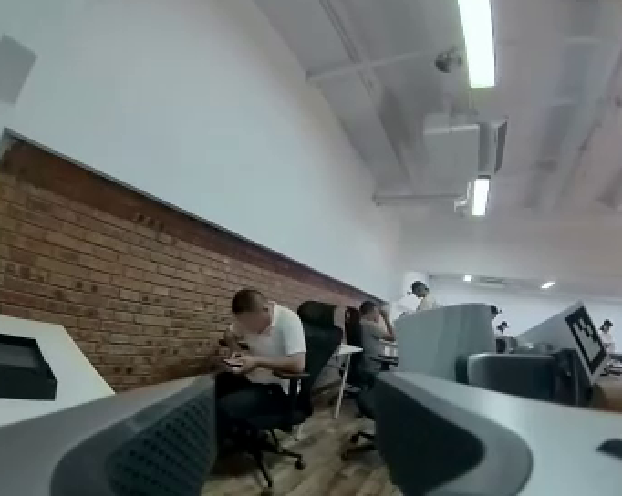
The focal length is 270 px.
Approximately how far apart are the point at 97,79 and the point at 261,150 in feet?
3.62

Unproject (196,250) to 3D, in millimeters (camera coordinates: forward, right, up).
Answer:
(1562, -685, -17)

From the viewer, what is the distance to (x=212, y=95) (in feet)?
4.59

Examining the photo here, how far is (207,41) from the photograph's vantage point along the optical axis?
130.0 cm

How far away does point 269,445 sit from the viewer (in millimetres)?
1412

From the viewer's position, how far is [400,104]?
260.5 centimetres

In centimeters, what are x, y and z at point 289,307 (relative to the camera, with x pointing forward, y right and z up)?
(246.9, -19.7, -54.2)

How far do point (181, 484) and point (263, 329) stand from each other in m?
1.37

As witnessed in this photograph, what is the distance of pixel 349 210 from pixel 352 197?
7.07 inches

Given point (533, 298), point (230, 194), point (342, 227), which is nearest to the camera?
point (230, 194)

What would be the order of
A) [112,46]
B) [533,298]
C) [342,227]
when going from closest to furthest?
[112,46]
[342,227]
[533,298]

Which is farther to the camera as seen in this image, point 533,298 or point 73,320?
point 533,298

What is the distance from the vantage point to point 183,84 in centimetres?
123.1

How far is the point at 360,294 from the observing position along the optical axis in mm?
3970

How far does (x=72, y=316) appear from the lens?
966mm

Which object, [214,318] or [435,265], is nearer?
[214,318]

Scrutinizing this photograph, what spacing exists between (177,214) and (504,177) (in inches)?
160.75

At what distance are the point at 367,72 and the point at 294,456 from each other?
301.2cm

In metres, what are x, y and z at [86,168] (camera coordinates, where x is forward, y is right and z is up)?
(0.919, -0.928, 0.333)

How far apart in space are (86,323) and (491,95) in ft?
11.37

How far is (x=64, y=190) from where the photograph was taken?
91.6 centimetres

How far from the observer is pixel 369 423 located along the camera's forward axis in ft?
7.91

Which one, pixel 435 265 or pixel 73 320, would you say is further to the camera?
pixel 435 265
